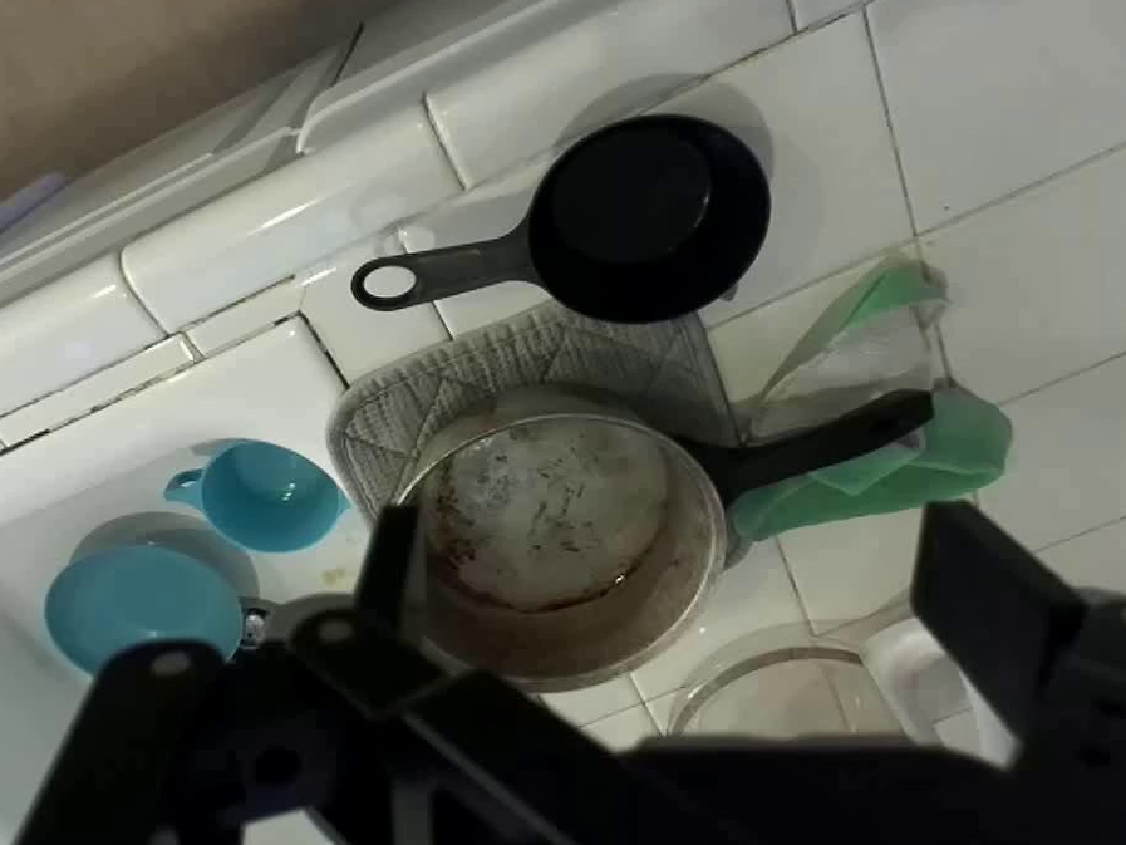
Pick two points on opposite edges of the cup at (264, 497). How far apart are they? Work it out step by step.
Physical span ≈ 9.6 cm
Endpoints: (209, 462), (324, 535)
Span in pixels = √((324 - 209)² + (535 - 462)²) = 136 px
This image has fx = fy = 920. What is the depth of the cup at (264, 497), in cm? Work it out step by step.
Distance = focal length · physical span / span in pixels = 920 · 9.6 / 136 = 64.9 cm
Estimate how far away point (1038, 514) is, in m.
0.530
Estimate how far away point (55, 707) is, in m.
0.737
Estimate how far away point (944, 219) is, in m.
0.439
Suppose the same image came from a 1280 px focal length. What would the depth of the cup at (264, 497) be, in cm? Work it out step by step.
Distance = focal length · physical span / span in pixels = 1280 · 9.6 / 136 = 90.4 cm
